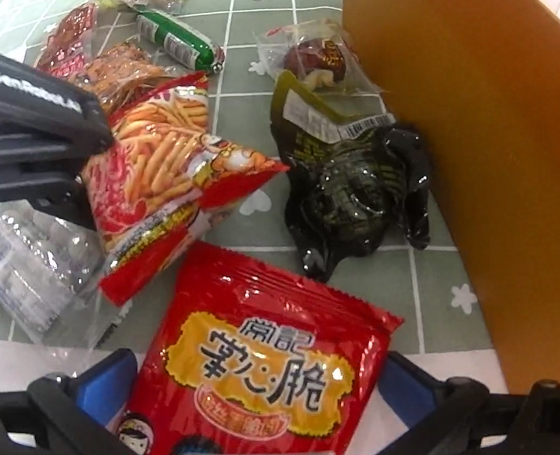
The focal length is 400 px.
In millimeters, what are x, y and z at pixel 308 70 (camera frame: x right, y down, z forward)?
(18, -96, 234)

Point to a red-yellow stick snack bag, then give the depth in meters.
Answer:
(167, 155), 0.161 meters

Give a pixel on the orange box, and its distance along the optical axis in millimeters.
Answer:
(509, 166), 133 millimeters

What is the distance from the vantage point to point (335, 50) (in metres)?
0.23

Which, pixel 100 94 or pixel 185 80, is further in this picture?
pixel 100 94

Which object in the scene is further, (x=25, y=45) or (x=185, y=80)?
(x=25, y=45)

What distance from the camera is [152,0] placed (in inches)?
10.66

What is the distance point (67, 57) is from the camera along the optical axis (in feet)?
0.80

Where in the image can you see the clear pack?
(32, 252)

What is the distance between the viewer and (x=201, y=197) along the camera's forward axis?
15.8 centimetres

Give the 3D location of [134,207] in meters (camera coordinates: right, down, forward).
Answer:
(-0.057, -0.008, 0.153)

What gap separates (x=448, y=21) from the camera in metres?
0.14

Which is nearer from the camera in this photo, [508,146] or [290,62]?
[508,146]

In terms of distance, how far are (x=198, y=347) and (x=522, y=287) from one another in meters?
0.13

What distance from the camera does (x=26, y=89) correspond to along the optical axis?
0.313ft

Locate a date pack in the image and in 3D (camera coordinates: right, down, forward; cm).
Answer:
[319,57], at (2.4, -10.3, 23.0)

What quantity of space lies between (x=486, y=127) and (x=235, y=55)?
188 mm

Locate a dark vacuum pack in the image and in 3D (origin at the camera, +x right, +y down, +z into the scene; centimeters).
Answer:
(352, 187), at (3.3, -1.8, 18.5)

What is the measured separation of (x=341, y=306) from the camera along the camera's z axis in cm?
15.0

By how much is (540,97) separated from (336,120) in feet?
0.38

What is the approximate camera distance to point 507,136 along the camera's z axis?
0.424 feet

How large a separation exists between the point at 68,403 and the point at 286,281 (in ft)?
0.33
